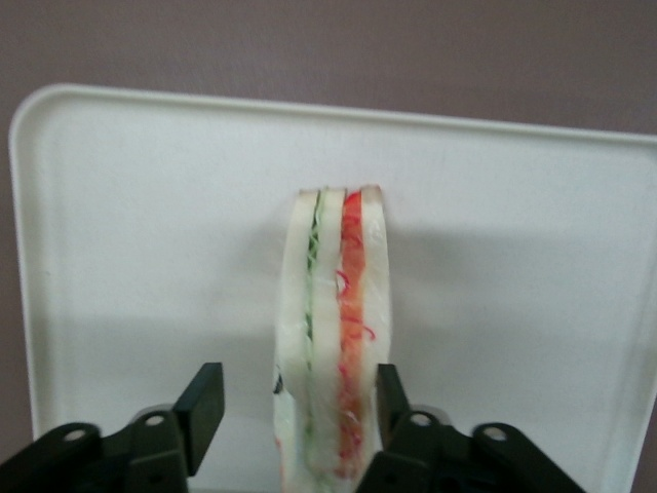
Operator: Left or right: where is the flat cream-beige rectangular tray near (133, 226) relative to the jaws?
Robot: Easy: left.
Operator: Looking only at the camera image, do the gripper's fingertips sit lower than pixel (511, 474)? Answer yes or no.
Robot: No.
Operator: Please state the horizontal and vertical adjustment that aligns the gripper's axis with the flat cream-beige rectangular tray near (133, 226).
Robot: It's 9.9 cm to the left and 5.6 cm up in the gripper's frame.
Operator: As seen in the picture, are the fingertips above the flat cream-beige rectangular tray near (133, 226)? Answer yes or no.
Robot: No.
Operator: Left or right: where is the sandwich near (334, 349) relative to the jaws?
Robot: Easy: right.
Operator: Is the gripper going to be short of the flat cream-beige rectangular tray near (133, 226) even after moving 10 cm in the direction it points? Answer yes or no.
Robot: No.
